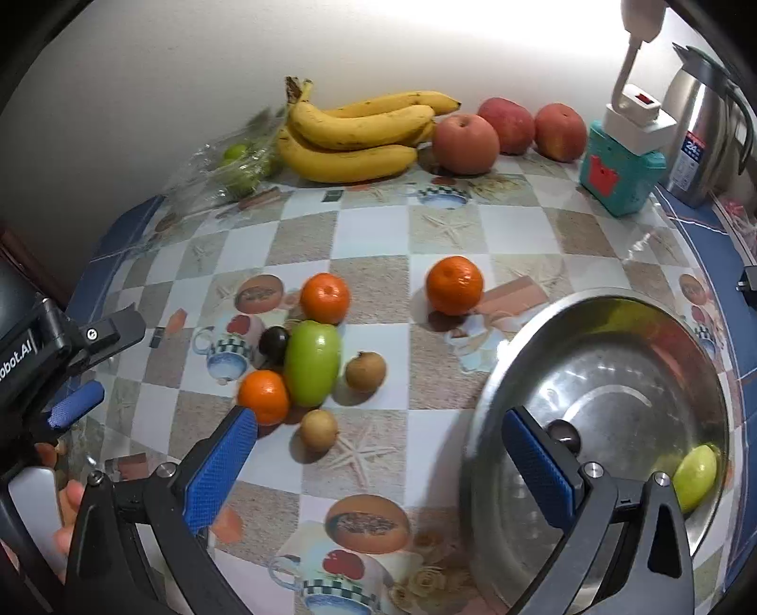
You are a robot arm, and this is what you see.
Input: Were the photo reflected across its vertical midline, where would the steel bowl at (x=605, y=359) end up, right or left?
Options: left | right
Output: left
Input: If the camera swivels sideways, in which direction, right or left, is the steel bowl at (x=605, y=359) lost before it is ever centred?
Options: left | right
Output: left
